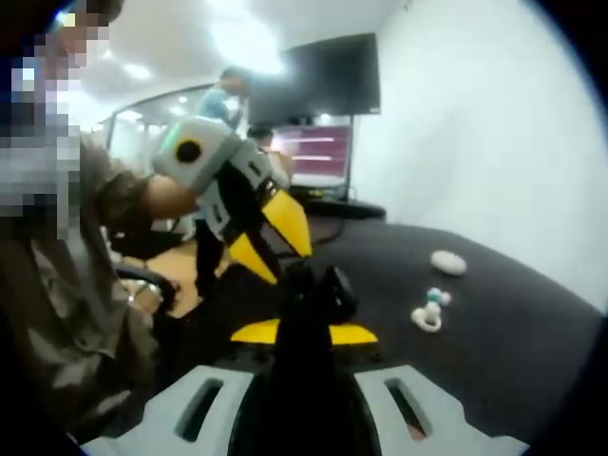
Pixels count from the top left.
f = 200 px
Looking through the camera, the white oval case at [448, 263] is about 238 millimeters away.
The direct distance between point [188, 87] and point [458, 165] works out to 3625 millimeters.
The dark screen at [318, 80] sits 628 millimeters from the camera.
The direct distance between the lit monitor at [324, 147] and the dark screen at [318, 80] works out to 286 millimeters.
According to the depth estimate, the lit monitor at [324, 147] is 737 millimeters from the camera.
